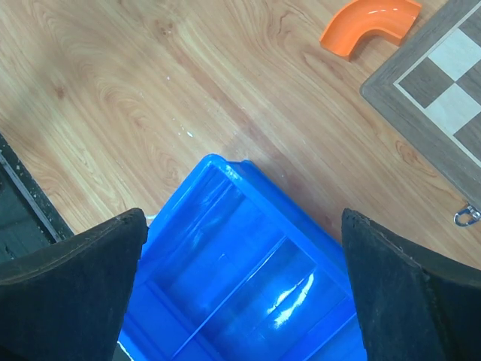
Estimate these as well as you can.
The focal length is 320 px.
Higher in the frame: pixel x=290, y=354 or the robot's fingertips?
The robot's fingertips.
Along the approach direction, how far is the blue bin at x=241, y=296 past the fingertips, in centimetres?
Roughly 4.3 cm.
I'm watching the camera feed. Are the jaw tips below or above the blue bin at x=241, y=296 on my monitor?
Above.
